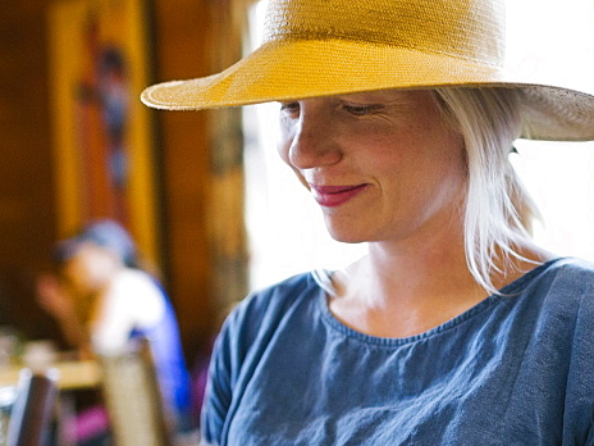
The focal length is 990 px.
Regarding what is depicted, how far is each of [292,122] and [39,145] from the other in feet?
19.1

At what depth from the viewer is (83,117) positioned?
613cm

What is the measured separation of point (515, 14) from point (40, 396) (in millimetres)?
817

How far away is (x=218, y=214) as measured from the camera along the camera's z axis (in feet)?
16.7

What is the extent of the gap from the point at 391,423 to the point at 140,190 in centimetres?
487

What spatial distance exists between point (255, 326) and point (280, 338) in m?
0.08

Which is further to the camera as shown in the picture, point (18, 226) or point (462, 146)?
point (18, 226)

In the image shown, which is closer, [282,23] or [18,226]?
[282,23]

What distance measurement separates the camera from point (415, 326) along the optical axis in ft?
3.53

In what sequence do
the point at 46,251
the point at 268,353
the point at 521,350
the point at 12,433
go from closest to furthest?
the point at 521,350, the point at 268,353, the point at 12,433, the point at 46,251

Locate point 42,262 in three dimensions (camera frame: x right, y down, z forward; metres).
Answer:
(-1.67, 0.26, 6.64)

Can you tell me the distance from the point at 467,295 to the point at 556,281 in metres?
0.12

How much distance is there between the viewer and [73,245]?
4.64 meters

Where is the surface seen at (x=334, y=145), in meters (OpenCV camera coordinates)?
(0.04, -0.08, 1.05)

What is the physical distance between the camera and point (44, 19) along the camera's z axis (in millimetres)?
6602

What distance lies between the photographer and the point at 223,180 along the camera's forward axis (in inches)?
198

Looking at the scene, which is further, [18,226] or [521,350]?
[18,226]

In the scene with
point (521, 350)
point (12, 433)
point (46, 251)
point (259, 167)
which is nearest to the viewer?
point (521, 350)

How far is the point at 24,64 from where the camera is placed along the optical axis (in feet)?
22.2

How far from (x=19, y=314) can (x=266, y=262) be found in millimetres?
2219

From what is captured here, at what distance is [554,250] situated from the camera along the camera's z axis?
1081 mm

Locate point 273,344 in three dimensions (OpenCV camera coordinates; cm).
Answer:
(-3, 15, 119)

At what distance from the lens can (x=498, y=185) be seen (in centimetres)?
110
